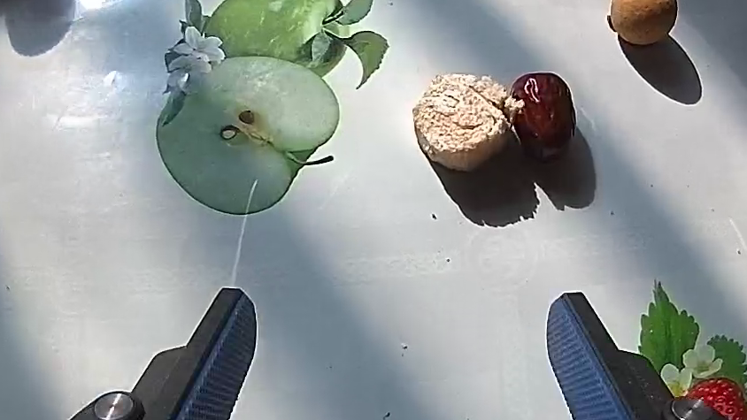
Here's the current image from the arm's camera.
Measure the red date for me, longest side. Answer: 2.7 cm
